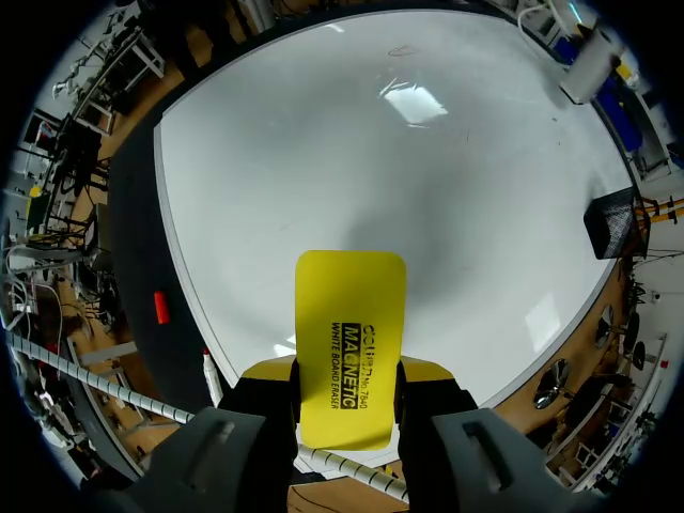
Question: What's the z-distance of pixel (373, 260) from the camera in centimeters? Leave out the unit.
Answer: 9.4

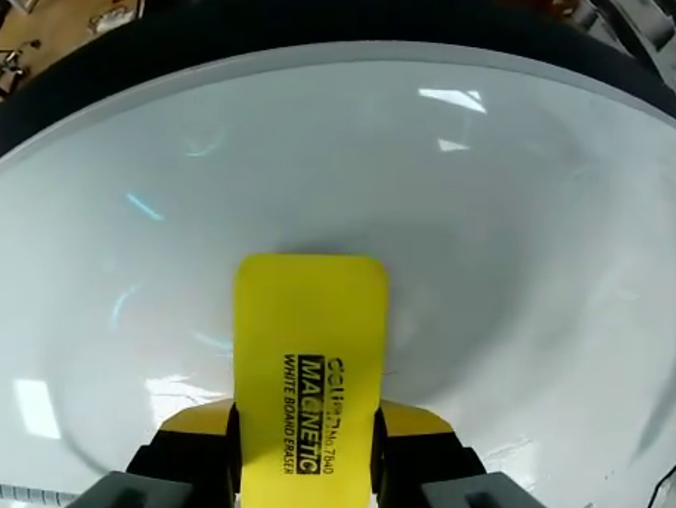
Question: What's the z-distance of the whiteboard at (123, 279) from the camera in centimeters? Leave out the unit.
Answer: 11.6

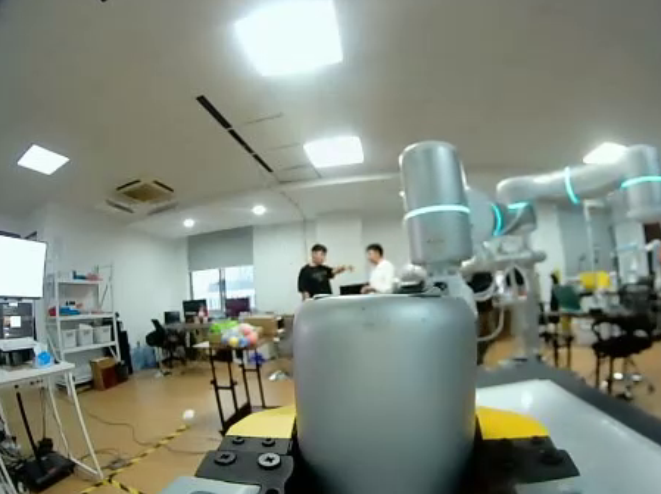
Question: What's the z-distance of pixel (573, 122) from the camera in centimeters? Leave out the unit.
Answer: 239.5

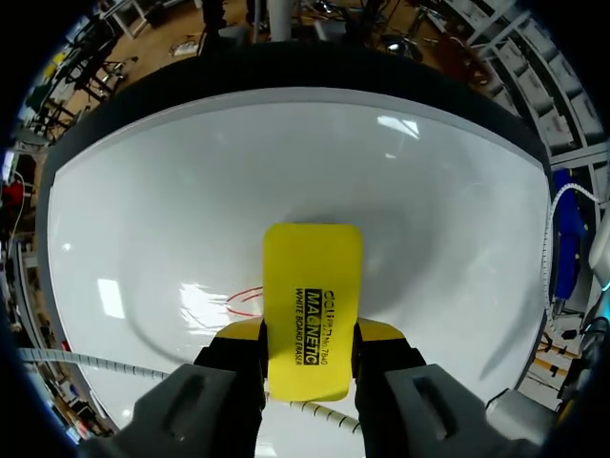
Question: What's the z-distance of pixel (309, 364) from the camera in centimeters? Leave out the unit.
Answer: 8.8

